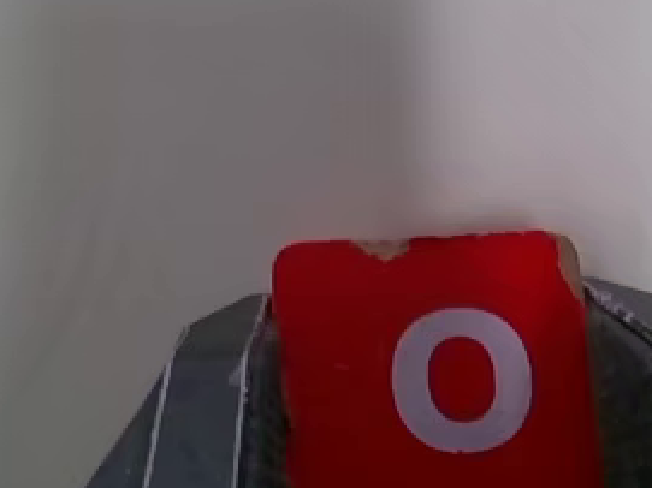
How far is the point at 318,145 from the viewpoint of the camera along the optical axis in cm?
10.9

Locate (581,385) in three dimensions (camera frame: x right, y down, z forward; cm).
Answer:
(2.4, 1.3, 8.9)

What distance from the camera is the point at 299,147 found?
0.109 metres

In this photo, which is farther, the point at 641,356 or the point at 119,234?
the point at 119,234

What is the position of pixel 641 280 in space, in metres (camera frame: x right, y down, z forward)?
(0.034, 0.004, 0.103)

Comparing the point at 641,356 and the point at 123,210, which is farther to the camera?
the point at 123,210

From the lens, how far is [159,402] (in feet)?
0.248

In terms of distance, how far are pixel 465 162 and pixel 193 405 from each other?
47 mm

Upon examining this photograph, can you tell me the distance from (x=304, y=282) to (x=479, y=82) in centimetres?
3.3

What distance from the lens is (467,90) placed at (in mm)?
108

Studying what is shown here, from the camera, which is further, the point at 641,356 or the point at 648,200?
the point at 648,200

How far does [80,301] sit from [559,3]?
0.064m

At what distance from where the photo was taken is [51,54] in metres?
0.114

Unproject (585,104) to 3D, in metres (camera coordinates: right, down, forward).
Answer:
(0.029, -0.016, 0.106)

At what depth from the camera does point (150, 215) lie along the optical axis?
0.109 metres

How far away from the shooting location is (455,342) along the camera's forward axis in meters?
0.091

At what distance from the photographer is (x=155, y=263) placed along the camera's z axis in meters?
0.108

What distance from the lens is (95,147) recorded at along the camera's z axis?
11.1 cm

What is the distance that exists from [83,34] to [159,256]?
0.029m

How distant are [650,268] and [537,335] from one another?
0.067 feet
